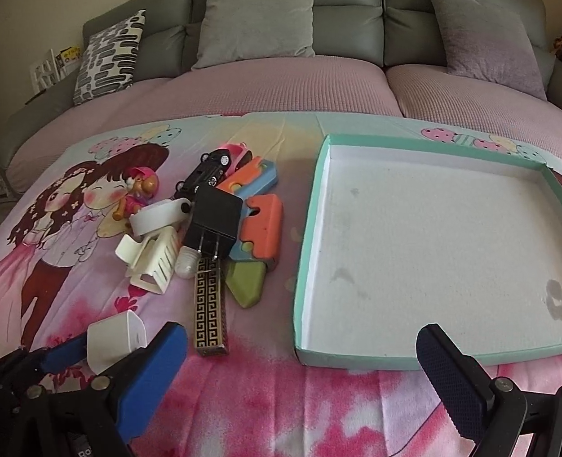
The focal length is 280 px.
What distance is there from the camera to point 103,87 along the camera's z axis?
86.6 cm

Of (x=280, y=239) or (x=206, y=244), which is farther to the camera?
(x=280, y=239)

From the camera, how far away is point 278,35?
706 millimetres

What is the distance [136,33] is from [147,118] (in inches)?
28.27

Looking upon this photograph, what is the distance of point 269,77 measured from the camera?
0.59 meters

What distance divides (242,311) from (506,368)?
0.20 meters

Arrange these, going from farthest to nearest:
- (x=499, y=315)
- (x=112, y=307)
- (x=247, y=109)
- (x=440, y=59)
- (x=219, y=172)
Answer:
(x=440, y=59), (x=247, y=109), (x=219, y=172), (x=112, y=307), (x=499, y=315)

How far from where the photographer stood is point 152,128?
0.46 metres

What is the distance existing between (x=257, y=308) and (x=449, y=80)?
734 mm

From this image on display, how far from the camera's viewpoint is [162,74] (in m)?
0.96

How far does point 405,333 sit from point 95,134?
80.7cm

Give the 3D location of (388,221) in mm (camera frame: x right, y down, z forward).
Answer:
(93, -7, 227)

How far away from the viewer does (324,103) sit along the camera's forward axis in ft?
1.53

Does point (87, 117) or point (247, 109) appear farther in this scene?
point (87, 117)

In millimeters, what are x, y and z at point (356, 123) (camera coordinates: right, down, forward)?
(108, -154, 370)

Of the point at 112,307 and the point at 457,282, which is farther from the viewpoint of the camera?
the point at 112,307

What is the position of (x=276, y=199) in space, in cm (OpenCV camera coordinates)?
(-0.4, -2.5, 24.3)

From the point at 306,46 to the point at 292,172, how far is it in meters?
0.67

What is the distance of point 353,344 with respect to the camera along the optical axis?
0.16 meters

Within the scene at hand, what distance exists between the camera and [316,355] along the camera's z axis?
0.13 metres

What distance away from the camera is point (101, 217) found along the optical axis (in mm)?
295

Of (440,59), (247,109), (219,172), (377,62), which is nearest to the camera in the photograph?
(219,172)

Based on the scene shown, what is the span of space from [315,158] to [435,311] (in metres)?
0.21
